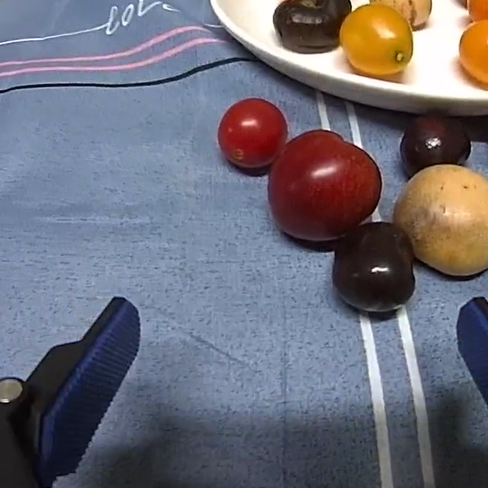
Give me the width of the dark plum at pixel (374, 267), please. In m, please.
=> 0.026m.
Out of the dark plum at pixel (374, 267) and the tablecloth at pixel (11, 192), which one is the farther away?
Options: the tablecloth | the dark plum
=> the tablecloth
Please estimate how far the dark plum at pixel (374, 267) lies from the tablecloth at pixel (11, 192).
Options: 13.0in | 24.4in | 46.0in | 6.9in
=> 6.9in
